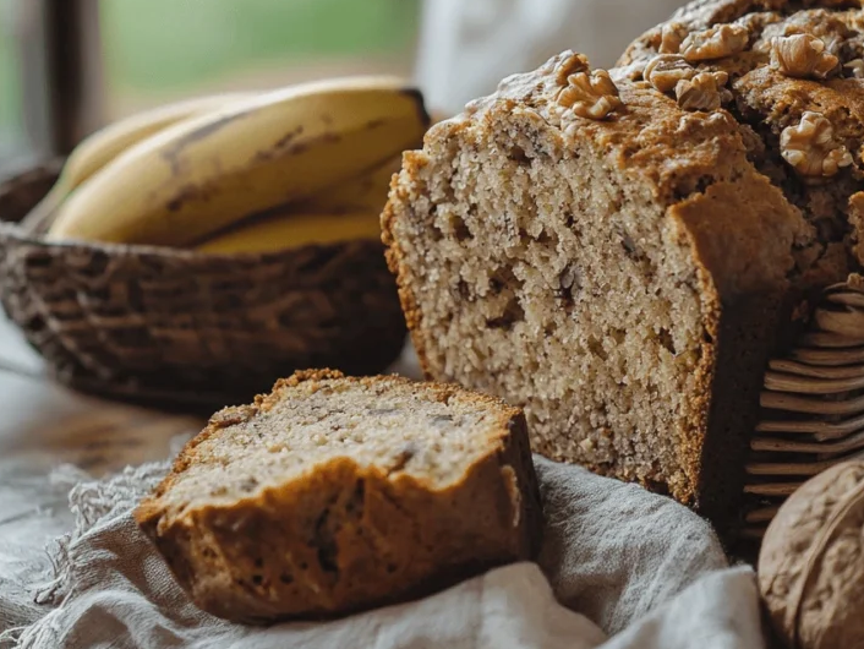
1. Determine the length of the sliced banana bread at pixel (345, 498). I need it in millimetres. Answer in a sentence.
Judging from the image, the sliced banana bread at pixel (345, 498) is about 102 mm long.
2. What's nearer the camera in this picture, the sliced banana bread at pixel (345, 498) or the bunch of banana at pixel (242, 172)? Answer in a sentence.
Between the bunch of banana at pixel (242, 172) and the sliced banana bread at pixel (345, 498), the nearer to the camera turns out to be the sliced banana bread.
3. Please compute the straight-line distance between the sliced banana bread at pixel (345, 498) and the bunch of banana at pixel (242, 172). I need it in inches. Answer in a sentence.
Measured in 3D, the distance from the sliced banana bread at pixel (345, 498) to the bunch of banana at pixel (242, 172) is 7.7 in.
